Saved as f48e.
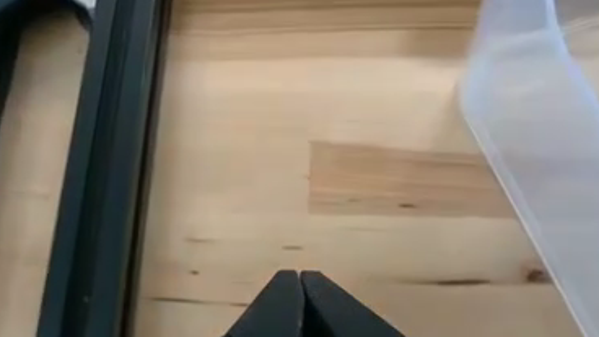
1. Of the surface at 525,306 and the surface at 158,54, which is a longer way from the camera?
The surface at 158,54.
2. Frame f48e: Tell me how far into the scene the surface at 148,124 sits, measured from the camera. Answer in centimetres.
About 17.1 cm.
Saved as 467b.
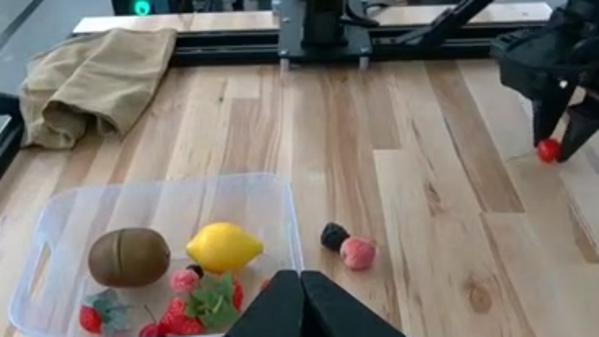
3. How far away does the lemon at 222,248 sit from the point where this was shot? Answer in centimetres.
About 42.1 cm.
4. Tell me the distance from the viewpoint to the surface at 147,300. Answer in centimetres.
About 41.9 cm.
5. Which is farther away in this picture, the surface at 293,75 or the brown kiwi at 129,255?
The surface at 293,75.
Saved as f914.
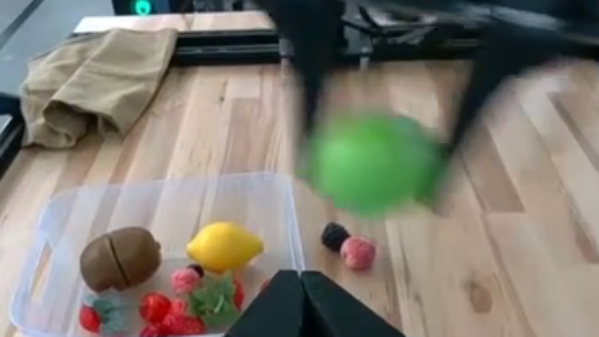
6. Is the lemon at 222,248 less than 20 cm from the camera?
No.
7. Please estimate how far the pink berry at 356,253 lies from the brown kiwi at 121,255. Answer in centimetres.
About 19.7 cm.
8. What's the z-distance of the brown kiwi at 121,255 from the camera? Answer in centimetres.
About 41.4 cm.
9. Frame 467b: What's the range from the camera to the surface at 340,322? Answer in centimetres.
About 7.9 cm.
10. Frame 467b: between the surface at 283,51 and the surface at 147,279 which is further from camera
The surface at 283,51.
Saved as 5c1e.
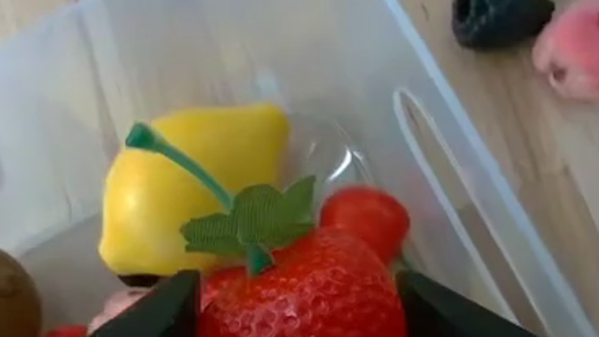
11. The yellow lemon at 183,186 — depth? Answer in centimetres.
About 12.5 cm.
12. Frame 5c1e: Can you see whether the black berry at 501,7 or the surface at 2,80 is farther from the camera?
The surface at 2,80.
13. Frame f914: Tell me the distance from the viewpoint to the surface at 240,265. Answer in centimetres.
About 43.3 cm.
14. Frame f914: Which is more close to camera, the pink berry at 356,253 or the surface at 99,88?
The pink berry at 356,253.
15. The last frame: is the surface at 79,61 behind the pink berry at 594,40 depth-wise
Yes.
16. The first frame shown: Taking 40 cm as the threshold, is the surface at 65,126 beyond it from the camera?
No.
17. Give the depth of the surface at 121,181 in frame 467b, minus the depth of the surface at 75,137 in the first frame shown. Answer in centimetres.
41.2 cm.
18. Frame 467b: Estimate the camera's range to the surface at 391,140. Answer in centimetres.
About 62.6 cm.
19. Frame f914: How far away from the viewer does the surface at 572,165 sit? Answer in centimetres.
About 59.1 cm.
